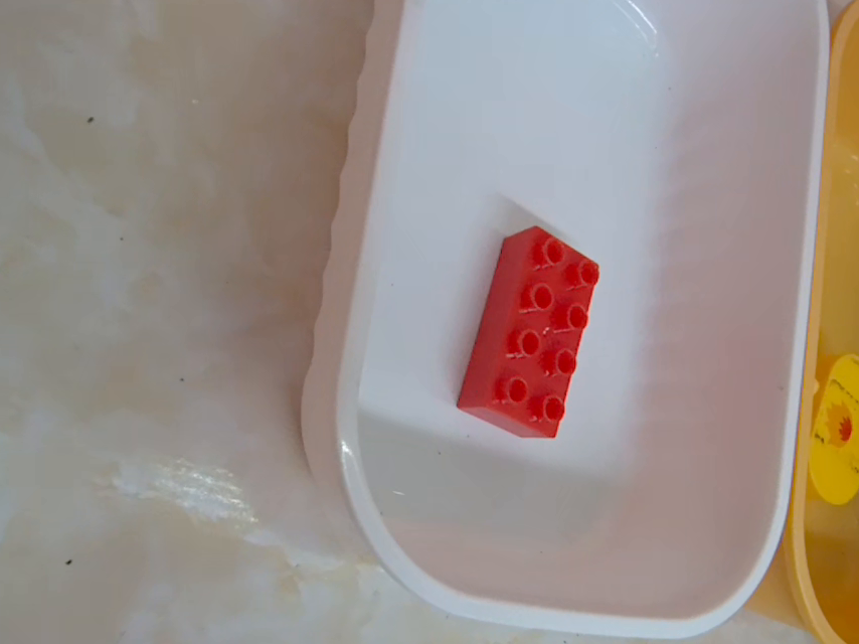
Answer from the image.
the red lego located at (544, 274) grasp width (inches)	1.4
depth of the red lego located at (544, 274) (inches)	9.4
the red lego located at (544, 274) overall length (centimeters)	6.6
